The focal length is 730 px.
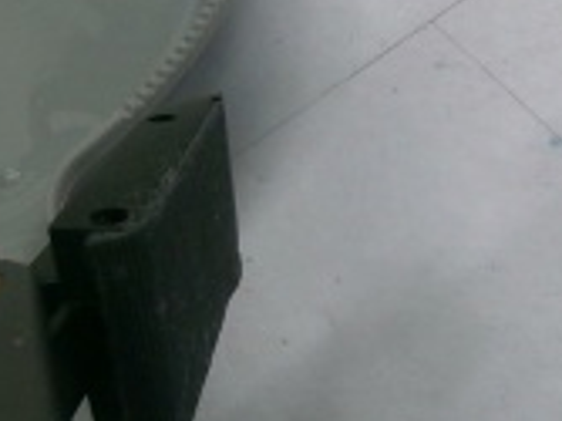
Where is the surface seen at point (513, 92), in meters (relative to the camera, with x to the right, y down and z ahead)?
(0.051, -0.026, 0.156)

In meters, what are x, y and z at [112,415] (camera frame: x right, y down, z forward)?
(-0.019, 0.024, 0.088)

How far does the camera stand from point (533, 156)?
148 mm

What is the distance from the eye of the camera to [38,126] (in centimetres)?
17.8

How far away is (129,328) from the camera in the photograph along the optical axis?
81mm

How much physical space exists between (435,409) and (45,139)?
10.6 centimetres

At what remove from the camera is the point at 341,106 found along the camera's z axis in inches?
6.44

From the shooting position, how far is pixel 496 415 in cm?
12.7

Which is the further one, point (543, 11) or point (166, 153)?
point (543, 11)

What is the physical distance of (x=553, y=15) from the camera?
16.2cm

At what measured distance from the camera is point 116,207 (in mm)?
83

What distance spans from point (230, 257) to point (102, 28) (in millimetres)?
97

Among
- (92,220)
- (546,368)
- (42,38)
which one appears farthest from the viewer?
(42,38)

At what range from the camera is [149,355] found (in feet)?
0.273

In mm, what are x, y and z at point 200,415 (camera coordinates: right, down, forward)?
(-14, 38, 140)

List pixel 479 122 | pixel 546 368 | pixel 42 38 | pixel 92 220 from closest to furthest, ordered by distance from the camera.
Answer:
pixel 92 220, pixel 546 368, pixel 479 122, pixel 42 38

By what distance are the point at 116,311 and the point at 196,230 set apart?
1.8cm

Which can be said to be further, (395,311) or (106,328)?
(395,311)

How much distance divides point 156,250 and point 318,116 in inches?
3.51

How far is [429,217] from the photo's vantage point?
0.147 metres

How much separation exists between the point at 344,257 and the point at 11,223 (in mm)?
73

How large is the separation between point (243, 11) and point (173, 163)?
100 mm

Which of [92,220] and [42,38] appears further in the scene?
[42,38]
